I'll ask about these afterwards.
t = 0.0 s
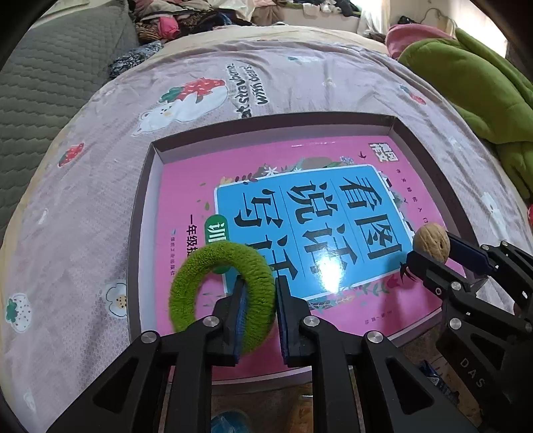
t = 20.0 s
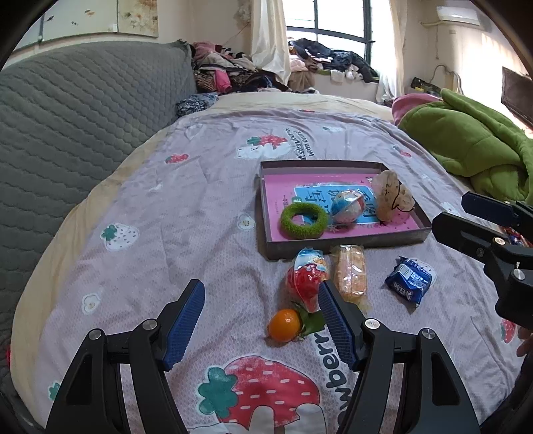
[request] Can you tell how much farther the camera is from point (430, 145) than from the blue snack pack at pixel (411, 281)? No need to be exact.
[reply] approximately 357 millimetres
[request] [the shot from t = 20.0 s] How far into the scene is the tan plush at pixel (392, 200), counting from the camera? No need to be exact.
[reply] approximately 304 millimetres
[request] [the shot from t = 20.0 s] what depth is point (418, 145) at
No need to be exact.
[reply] approximately 544 millimetres
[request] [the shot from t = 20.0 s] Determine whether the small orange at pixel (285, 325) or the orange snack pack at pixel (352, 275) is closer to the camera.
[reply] the small orange
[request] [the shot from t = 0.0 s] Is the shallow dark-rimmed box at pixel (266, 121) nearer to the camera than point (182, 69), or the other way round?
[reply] the shallow dark-rimmed box at pixel (266, 121)
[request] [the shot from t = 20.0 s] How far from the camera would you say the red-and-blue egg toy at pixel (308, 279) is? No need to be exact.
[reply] approximately 208 millimetres
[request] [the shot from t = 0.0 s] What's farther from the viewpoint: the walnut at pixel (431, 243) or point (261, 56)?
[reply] point (261, 56)
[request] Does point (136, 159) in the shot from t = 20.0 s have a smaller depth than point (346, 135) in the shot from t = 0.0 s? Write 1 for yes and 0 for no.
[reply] 0
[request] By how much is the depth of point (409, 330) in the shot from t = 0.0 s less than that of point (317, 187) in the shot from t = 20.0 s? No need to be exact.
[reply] 284 millimetres
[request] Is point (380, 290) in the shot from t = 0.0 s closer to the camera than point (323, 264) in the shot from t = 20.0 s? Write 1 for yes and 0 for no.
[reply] 1
